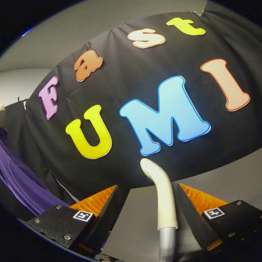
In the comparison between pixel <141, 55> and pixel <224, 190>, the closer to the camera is pixel <224, 190>.
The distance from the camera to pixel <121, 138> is 0.621 m.
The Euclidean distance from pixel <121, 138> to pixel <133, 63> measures 0.466 m.
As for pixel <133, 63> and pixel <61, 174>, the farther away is pixel <61, 174>.
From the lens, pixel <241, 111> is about 0.373 m away.
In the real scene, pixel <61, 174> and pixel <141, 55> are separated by 1.054 m, point to point.
